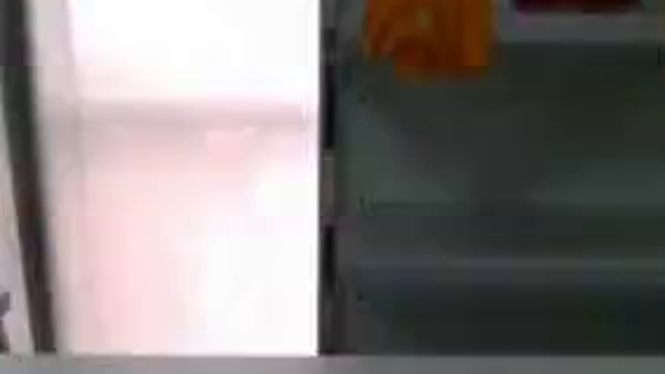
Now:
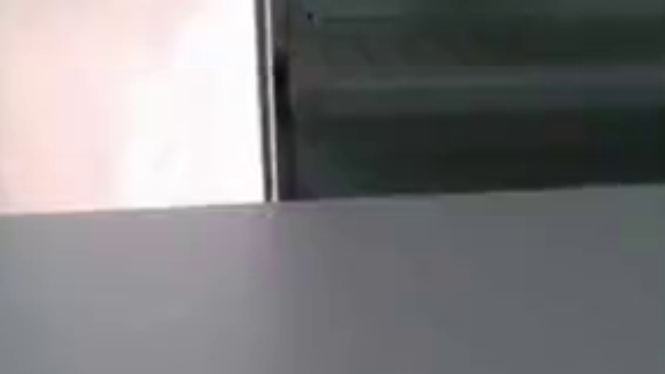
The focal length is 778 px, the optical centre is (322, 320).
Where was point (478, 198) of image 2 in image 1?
[428, 361]
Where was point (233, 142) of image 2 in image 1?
[295, 297]
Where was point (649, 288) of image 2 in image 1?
out of view
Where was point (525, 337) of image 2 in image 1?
out of view
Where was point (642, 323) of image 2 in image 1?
out of view
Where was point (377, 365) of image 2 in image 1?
out of view
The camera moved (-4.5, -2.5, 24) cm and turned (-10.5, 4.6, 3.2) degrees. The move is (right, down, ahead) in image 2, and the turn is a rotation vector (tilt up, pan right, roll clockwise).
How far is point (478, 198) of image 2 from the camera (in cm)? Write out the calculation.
Same point in image 1: (428, 361)
Lens distortion: small
Without the rotation = (428, 361) rotated by (10.5, -4.6, -3.2) degrees = (363, 214)
Disparity in x = 363 - 478 = -115 px
Pixels from centre = 363 - 322 = 41 px
Depth = (focal length * move right - pixels from centre * move ahead) / disparity = (778 * (-4.5) - 41 * 24) / (-115) = (-3501 - 984) / (-115) = -4485 / (-115) = 39.0 cm
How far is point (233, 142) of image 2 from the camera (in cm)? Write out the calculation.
Same point in image 1: (295, 297)
Lens distortion: small
Without the rotation = (295, 297) rotated by (10.5, -4.6, -3.2) degrees = (225, 155)
Disparity in y = 155 - 142 = 13 px
Pixels from centre = 155 - 320 = -165 px
Depth = (focal length * move down - pixels from centre * move ahead) / disparity = (778 * (-2.5) - (-165) * 24) / 13 = (-1945 - (-3960)) / 13 = 2015 / 13 = 155.0 cm
